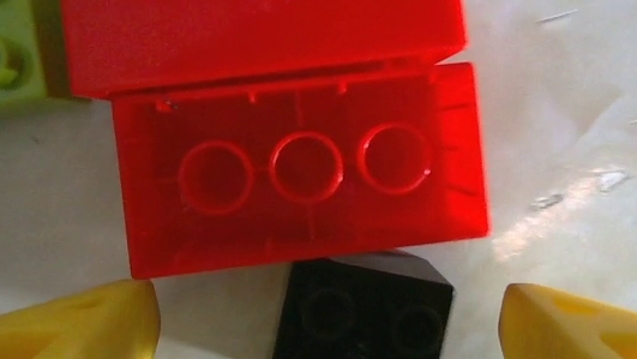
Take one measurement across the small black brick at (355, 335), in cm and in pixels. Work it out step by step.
Actual size ≈ 3.0 cm
Opposite edges: (276, 335), (445, 335)
Apparent size = 445 − 276 = 169 px
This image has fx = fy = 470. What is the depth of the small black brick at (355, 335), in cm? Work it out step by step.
Distance from the camera = focal length × actual size / apparent size = 470 × 3.0 / 169 = 8.3 cm
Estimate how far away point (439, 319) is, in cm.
8.4
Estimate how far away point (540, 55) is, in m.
0.109
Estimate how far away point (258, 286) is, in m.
0.105
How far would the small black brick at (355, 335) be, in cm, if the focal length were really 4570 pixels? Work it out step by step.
Distance from the camera = focal length × actual size / apparent size = 4570 × 3.0 / 169 = 81.1 cm
